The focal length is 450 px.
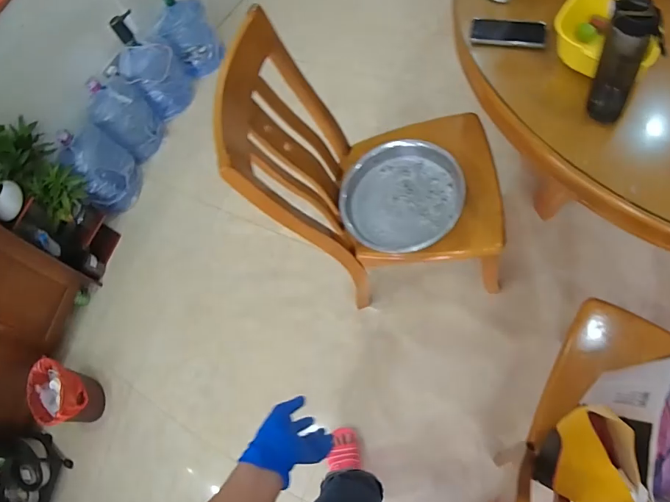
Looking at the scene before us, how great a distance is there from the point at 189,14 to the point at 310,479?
80.69 inches

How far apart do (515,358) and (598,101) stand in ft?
2.819

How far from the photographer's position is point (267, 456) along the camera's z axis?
517 mm

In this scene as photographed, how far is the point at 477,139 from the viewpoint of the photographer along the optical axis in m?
1.110

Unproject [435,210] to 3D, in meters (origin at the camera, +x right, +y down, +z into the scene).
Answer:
(0.236, -0.095, 1.045)

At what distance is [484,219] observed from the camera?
103.1cm

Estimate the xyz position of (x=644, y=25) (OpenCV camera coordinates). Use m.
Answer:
(0.446, -0.341, 0.495)

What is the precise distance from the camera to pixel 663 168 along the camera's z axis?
0.650m

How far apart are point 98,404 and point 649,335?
6.449ft

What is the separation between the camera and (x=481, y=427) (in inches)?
48.17

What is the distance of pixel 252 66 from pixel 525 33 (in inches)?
24.96

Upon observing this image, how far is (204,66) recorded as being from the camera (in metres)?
2.081

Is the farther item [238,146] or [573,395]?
[573,395]

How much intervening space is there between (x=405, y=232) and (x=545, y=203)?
2.261 ft

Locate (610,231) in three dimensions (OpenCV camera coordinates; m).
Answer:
(0.917, -0.061, 1.319)

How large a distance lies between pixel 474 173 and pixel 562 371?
1.707 ft

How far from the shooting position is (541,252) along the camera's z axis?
4.546ft

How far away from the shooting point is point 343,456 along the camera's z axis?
130.3 centimetres

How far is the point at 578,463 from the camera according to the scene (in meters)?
0.568
